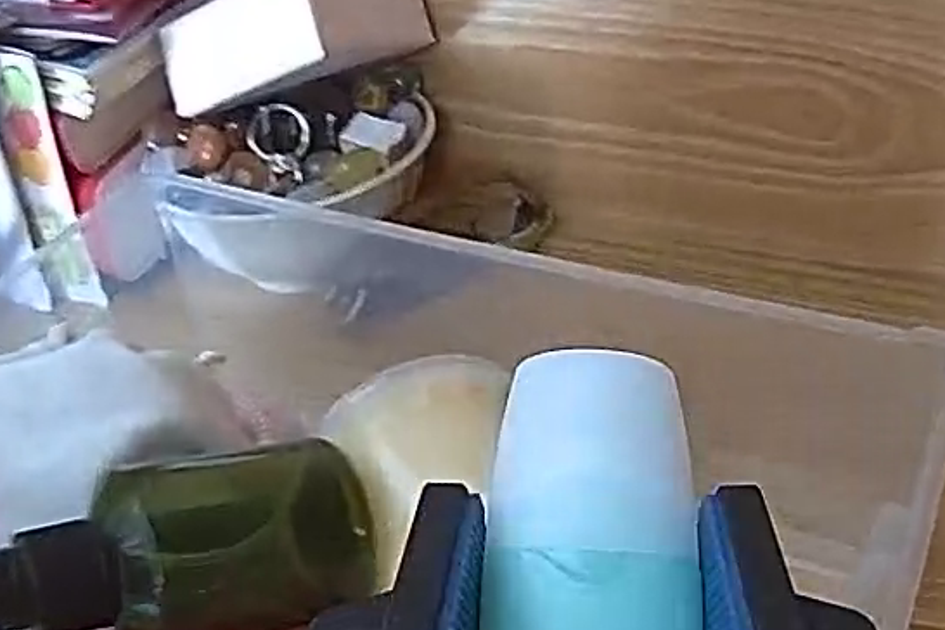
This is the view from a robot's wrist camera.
Query: From the camera's viewpoint, on which side of the white cap located at [589, 454] is the dark green spray bottle located at [218, 539] located: right or left?
Result: left
Query: If the white cap located at [589, 454] were pushed straight away from the dark green spray bottle located at [218, 539], which way would it move from the camera's view, right or left?
Result: right
